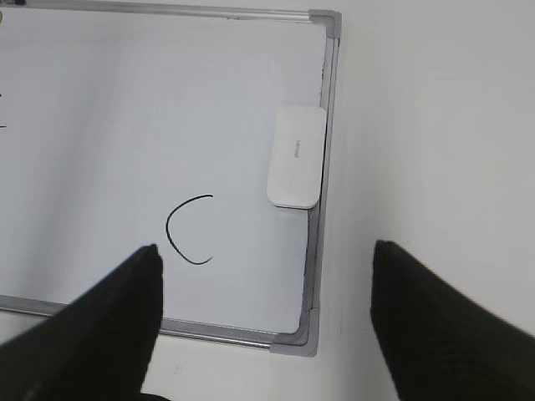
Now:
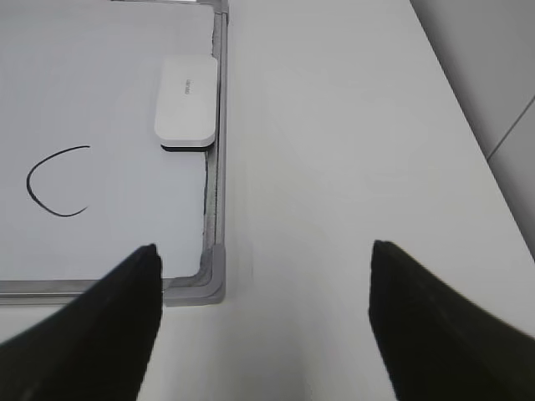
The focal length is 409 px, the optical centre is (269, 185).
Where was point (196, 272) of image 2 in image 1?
[295, 331]
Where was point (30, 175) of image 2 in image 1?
[168, 221]
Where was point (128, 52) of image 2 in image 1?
[243, 88]
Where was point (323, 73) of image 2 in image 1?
[432, 118]
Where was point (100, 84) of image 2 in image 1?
[220, 127]
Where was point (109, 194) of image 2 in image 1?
[229, 246]
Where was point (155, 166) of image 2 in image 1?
[265, 221]
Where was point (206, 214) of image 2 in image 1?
[305, 275]
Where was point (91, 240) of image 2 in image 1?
[215, 288]
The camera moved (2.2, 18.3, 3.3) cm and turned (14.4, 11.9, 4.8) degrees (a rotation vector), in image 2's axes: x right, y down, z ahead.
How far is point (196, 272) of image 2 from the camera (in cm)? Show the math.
In image 1: (295, 331)
Lens distortion: small
Corrected for the turn = (295, 331) rotated by (-14.4, -11.9, -4.8) degrees = (226, 463)
Shift in y = 463 - 272 = 191 px
Pixels from centre = 463 - 185 = 278 px
Depth = (focal length · move down - pixels from centre · move ahead) / shift = (409 · 18.3 - 278 · 3.3) / 191 = (7484.7 - 917.4) / 191 = 6567.3 / 191 = 34.4 cm
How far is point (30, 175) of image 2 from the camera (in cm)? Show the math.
In image 1: (168, 221)
Lens distortion: small
Corrected for the turn = (168, 221) rotated by (-14.4, -11.9, -4.8) degrees = (70, 351)
Shift in y = 351 - 175 = 176 px
Pixels from centre = 351 - 185 = 166 px
Depth = (focal length · move down - pixels from centre · move ahead) / shift = (409 · 18.3 - 166 · 3.3) / 176 = (7484.7 - 547.8) / 176 = 6936.9 / 176 = 39.4 cm
